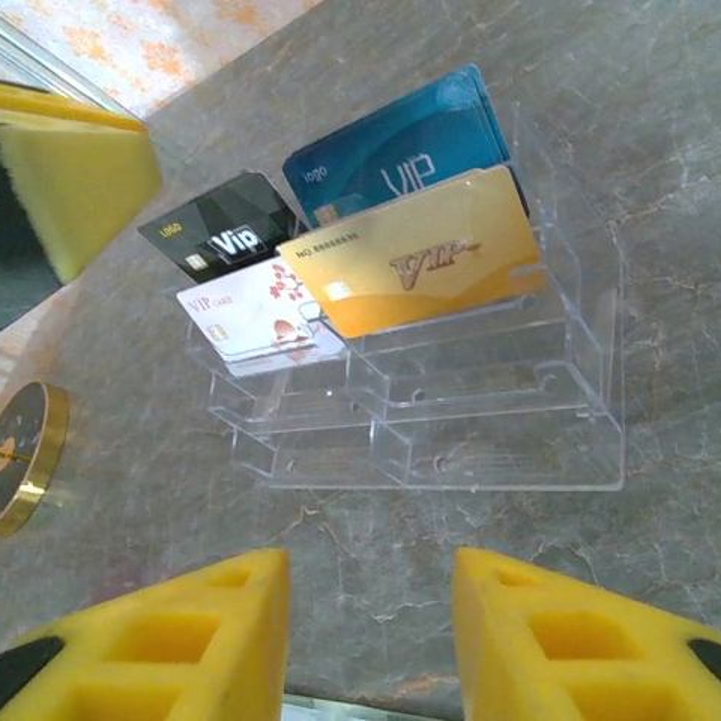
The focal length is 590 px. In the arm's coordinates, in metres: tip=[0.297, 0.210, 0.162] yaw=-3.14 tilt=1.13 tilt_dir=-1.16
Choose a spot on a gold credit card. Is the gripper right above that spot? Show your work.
Gold credit card: at (446, 248)
Spot straight below the gripper: (660, 634)
Gap right in the picture ≈ -0.022 m
Gap up in the picture ≈ 0.122 m
Picture right, in the arm's axes = (cos(yaw), sin(yaw)) = (cos(-3.14), sin(-3.14)) = (-1.000, -0.002)
Picture up, in the arm's axes = (-sin(yaw), cos(yaw)) = (0.002, -1.000)
Move = gap right × picture right + gap up × picture up = -0.022 × (-1.000, -0.002) + 0.122 × (0.002, -1.000) = (0.022, -0.122) m
Goal = tip + move = (0.297, 0.210) + (0.022, -0.122) = (0.319, 0.088) m
Distance to move = √(0.022² + (-0.122)²) = 0.124 m
Lined up (within 0.02 m)? 0.124 ≥ 0.02, so no
